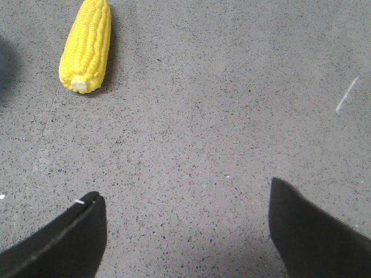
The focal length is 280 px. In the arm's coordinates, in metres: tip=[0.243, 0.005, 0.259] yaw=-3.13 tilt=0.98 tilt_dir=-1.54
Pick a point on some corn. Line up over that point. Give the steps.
Corn: at (87, 43)
Where the gripper would land: (196, 276)
Error right in the image ≈ -0.117 m
Error up in the image ≈ 0.236 m
Image right, in the arm's axes = (cos(yaw), sin(yaw)) = (cos(-3.13), sin(-3.13)) = (-1.000, -0.012)
Image up, in the arm's axes = (-sin(yaw), cos(yaw)) = (0.012, -1.000)
Move = error right × image right + error up × image up = -0.117 × (-1.000, -0.012) + 0.236 × (0.012, -1.000) = (0.120, -0.235) m
Goal = tip + move = (0.243, 0.005) + (0.120, -0.235) = (0.363, -0.230) m
Length of the move = √(0.120² + (-0.235)²) = 0.264 m
Lined up before moving (within 0.02 m)? 0.264 ≥ 0.02, so no
